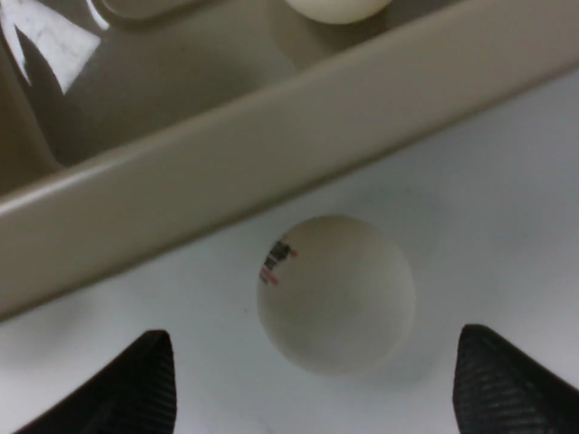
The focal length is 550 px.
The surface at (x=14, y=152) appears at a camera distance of 145 mm.
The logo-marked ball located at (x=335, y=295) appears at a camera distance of 125 mm.
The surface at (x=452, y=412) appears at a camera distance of 157 mm.
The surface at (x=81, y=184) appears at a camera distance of 66 mm.
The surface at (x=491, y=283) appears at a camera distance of 160 mm.
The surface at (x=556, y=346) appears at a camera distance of 159 mm.
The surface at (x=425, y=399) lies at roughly 157 mm from the camera.
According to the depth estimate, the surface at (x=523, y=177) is 162 mm from the camera.
